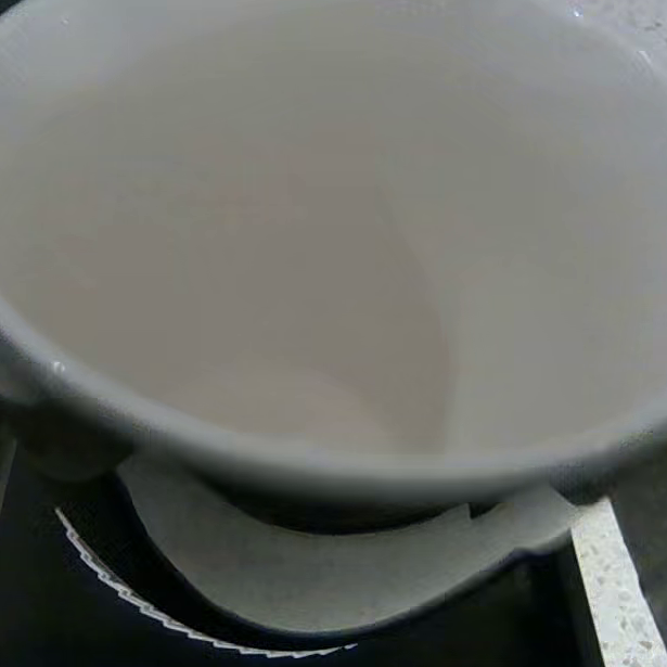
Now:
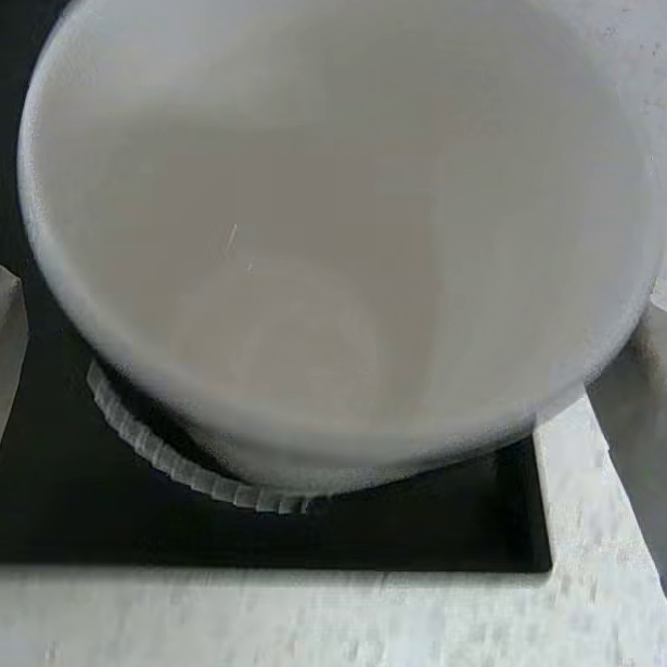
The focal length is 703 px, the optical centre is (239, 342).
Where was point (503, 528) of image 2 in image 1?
[549, 645]
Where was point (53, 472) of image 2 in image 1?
[26, 631]
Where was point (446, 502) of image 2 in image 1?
[483, 621]
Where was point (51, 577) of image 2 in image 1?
out of view
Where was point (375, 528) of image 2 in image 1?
[407, 661]
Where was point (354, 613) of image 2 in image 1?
out of view
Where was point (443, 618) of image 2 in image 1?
out of view
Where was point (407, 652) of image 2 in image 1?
out of view
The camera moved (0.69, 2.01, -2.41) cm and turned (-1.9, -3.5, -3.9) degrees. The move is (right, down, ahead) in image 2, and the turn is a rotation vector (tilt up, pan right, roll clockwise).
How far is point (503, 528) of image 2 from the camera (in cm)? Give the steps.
Same point in image 1: (549, 645)
Lens distortion: small
With the camera's turn undone = (549, 645) rotated by (1.9, 3.5, 3.9) degrees = (576, 648)
Disparity in y = 648 - 528 = 120 px
Pixels from centre = 648 - 342 = 306 px
Depth = (focal length × move down - pixels from centre × move ahead) / disparity = (703 × 2.01 - 306 × (-2.41)) / 120 = (1413.03 - (-737.46)) / 120 = 2150.49 / 120 = 17.9 cm
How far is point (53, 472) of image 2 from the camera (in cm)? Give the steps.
Same point in image 1: (26, 631)
Lens distortion: small
With the camera's turn undone = (26, 631) rotated by (1.9, 3.5, 3.9) degrees = (57, 586)
Disparity in y = 586 - 472 = 114 px
Pixels from centre = 586 - 342 = 244 px
Depth = (focal length × move down - pixels from centre × move ahead) / disparity = (703 × 2.01 - 244 × (-2.41)) / 114 = (1413.03 - (-588.04)) / 114 = 2001.07 / 114 = 17.6 cm
